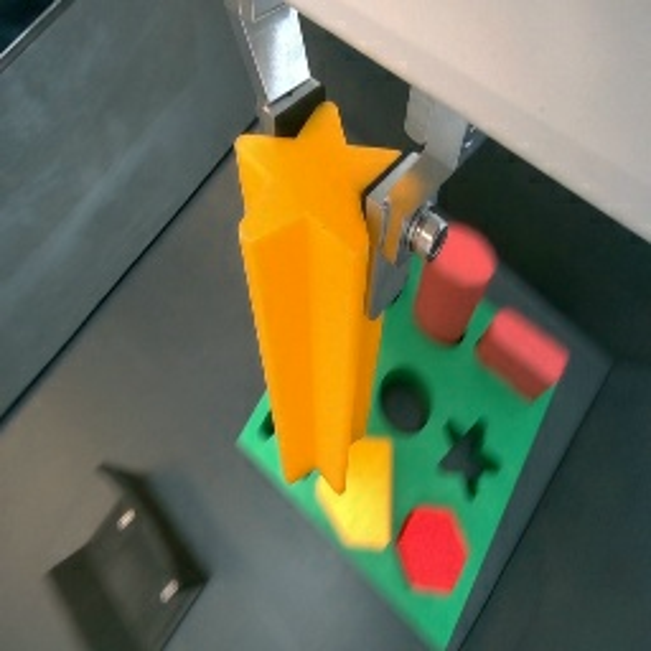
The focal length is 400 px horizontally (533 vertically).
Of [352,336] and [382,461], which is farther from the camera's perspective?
[382,461]

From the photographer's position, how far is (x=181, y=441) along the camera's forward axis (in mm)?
451

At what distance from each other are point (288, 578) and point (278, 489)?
6.7 centimetres

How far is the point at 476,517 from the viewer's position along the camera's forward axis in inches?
13.83

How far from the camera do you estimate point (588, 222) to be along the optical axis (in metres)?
0.37

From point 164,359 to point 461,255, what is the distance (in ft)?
1.15

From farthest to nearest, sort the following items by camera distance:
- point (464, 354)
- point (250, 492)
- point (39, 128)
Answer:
1. point (39, 128)
2. point (250, 492)
3. point (464, 354)

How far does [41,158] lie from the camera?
1.510 feet

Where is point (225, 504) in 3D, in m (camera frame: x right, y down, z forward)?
(-0.100, 0.145, 0.426)

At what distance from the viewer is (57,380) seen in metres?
0.49

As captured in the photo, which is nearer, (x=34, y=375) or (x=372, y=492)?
(x=372, y=492)

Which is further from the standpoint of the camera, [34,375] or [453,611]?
[34,375]

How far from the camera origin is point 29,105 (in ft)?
1.48

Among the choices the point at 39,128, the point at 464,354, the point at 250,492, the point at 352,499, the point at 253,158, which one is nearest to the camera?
the point at 253,158

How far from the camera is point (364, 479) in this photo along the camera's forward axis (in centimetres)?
32.2

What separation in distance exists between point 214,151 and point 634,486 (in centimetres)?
54.5

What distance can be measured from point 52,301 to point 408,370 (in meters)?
0.43

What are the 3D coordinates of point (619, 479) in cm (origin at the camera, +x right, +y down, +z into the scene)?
(27.1, 10.4, 35.4)

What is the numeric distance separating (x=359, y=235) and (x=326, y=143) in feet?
0.12

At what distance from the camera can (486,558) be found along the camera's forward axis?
0.39 m

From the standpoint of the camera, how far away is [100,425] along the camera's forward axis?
46.5 centimetres

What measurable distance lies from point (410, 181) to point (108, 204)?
48.5cm

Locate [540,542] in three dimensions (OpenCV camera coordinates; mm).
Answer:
(209, 153, 369)
